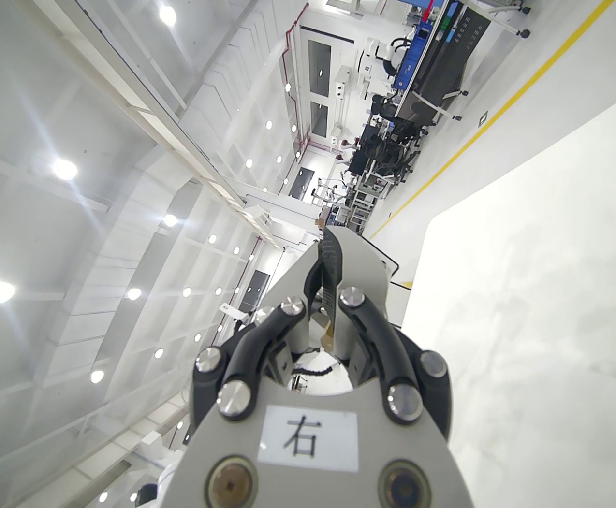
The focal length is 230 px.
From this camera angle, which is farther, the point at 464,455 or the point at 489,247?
the point at 489,247

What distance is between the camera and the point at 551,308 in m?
0.218

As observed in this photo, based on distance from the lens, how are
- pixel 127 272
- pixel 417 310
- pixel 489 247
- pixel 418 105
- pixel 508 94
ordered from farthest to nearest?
pixel 127 272
pixel 418 105
pixel 508 94
pixel 417 310
pixel 489 247

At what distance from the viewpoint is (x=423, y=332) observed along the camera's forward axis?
18.07 inches

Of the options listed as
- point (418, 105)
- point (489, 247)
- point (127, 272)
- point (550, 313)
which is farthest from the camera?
point (127, 272)

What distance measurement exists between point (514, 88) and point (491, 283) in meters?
2.214

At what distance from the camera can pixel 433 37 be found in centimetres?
191.3

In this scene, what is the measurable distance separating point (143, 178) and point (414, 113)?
14.323ft

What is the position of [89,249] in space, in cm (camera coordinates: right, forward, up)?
(-335.2, 333.3, 6.8)

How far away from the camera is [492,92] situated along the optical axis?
6.136 feet

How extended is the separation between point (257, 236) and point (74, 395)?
559.0cm

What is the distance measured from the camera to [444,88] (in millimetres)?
2361

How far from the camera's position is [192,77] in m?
4.276

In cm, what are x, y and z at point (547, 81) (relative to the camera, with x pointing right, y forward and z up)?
(148.0, 119.3, 105.5)

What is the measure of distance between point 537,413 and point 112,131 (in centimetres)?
486.8

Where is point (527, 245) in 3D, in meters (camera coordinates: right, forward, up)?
(0.276, 0.273, 0.010)

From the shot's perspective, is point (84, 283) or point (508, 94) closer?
point (508, 94)

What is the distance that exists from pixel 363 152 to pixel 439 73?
8.188 feet

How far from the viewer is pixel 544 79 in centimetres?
122.3

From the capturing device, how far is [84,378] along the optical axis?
377.1 cm

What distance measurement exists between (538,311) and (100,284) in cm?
485.7

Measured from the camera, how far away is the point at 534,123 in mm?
1251

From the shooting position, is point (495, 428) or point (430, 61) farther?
point (430, 61)
